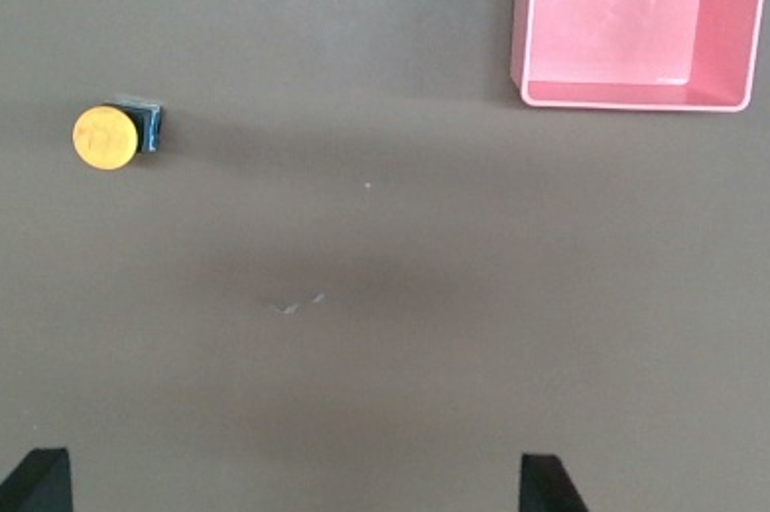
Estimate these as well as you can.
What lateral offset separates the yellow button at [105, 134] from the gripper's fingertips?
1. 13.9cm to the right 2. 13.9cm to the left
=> 2
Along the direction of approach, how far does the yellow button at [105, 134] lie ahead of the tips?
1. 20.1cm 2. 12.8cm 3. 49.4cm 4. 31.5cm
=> 4
